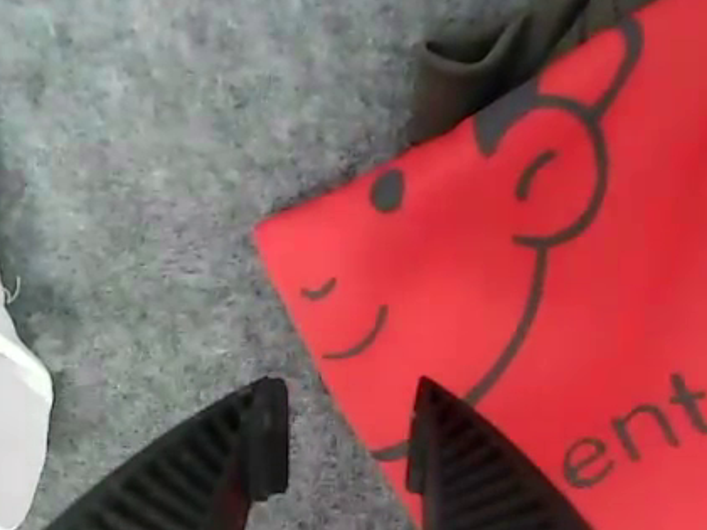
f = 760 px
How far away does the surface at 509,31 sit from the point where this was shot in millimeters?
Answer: ~154 millimeters.
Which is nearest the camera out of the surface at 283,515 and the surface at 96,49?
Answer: The surface at 96,49.
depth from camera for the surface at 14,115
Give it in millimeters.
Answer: ~163 millimeters.
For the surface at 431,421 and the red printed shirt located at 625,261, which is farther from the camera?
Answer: The red printed shirt located at 625,261.
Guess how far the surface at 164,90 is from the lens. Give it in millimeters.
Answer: ~163 millimeters.
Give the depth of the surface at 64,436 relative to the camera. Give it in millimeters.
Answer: ~187 millimeters.
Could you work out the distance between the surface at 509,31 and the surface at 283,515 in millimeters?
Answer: ~130 millimeters.
